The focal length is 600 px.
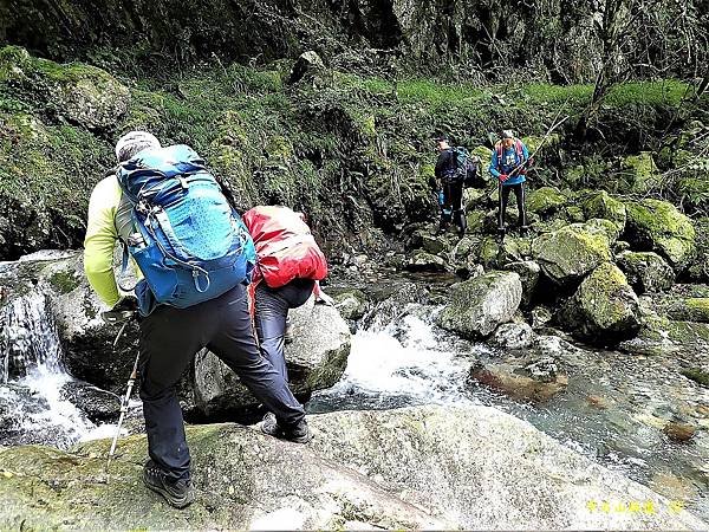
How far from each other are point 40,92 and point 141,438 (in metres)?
9.25

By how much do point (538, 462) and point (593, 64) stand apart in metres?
25.7

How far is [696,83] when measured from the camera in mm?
18125

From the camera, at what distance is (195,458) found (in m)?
3.80

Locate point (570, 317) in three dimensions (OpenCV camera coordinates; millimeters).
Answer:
(3415, 814, 9547)

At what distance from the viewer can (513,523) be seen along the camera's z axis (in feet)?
12.3

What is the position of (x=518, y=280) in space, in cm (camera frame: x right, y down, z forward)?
(269, 24, 990)

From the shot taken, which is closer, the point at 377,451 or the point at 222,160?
the point at 377,451

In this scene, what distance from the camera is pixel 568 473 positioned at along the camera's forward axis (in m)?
4.08

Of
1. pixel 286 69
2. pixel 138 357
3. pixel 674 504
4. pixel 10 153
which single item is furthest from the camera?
pixel 286 69

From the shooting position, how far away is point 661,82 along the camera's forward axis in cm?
2194

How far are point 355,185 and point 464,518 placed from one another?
12.3 meters

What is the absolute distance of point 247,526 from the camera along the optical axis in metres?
3.33

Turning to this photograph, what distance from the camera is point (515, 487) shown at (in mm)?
3920

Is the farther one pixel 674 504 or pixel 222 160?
pixel 222 160

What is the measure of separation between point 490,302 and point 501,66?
18.1 meters

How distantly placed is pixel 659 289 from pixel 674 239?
1.68m

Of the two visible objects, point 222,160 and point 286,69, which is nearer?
point 222,160

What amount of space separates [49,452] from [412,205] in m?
12.8

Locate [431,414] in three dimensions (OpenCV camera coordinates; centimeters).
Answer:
(58, 111, 450)

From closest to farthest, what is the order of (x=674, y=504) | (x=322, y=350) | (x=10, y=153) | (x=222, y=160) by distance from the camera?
(x=674, y=504)
(x=322, y=350)
(x=10, y=153)
(x=222, y=160)

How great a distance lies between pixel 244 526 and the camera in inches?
131

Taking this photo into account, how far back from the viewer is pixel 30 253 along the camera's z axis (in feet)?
30.9
